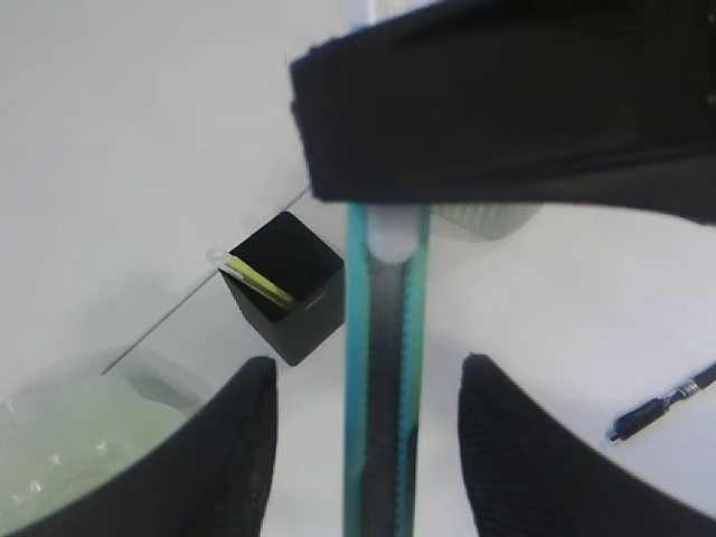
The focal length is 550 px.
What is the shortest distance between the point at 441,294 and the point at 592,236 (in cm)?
17.1

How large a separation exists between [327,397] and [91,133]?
0.423 meters

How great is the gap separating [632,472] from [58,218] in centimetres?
59.9

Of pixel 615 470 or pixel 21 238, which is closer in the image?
pixel 615 470

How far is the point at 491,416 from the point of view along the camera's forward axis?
0.095m

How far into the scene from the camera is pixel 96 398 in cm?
44.3

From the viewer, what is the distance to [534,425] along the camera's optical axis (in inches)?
3.48

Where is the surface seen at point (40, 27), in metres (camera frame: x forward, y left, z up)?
(0.745, 0.427, 0.300)

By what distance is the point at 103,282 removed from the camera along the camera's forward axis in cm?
55.0

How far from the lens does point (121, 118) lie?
660 mm

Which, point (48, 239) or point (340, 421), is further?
point (48, 239)

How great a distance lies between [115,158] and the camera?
0.629 meters

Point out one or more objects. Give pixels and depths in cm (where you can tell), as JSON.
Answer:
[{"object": "teal strip", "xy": [386, 336]}, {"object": "pen holder", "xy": [285, 285], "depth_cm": 52.6}]

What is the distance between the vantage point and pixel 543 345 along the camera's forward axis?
508 millimetres

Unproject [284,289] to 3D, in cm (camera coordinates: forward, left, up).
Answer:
(52.7, 7.1, -3.7)

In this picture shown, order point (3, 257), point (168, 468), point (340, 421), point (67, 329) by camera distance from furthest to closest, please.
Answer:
1. point (3, 257)
2. point (67, 329)
3. point (340, 421)
4. point (168, 468)

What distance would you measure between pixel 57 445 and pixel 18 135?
0.386 meters

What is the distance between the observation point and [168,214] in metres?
0.589
